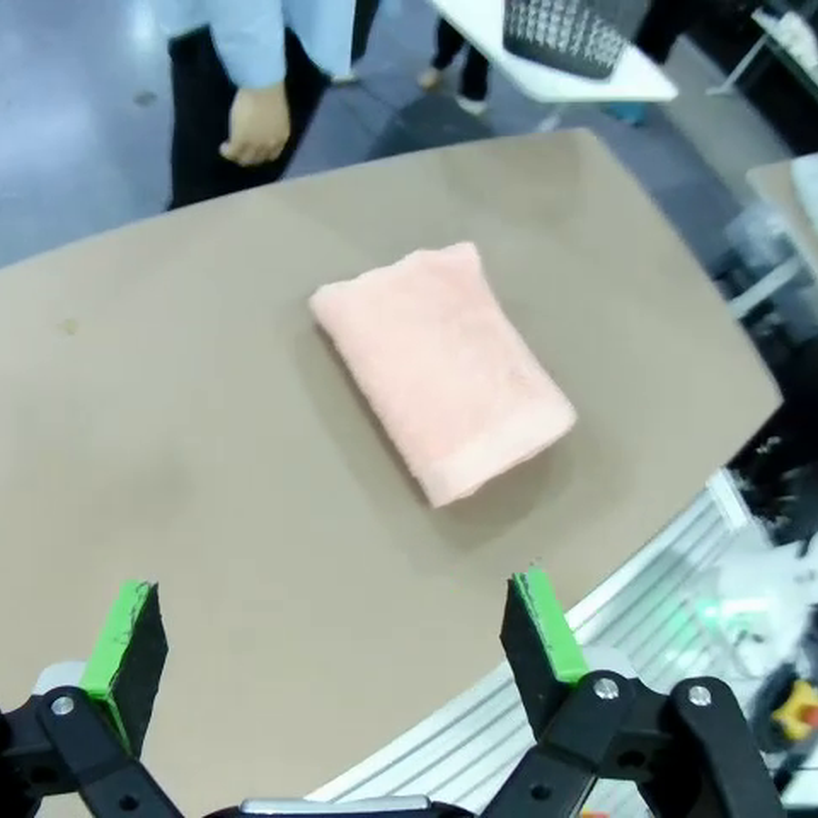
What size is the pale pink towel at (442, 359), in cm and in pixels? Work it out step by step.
Real size ≈ 23.7 cm
Endpoints: (386, 268), (508, 467)
Size in pixels = √((508 − 386)² + (467 − 268)²) = 233 px
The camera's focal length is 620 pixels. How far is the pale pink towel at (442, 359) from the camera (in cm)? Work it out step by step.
Depth = focal length × real size ÷ size in pixels = 620 × 23.7 ÷ 233 = 63.1 cm
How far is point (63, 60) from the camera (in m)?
1.845
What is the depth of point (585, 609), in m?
0.773
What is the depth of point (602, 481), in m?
0.677
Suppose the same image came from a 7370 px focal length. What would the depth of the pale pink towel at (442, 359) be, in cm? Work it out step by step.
Depth = focal length × real size ÷ size in pixels = 7370 × 23.7 ÷ 233 = 749.7 cm
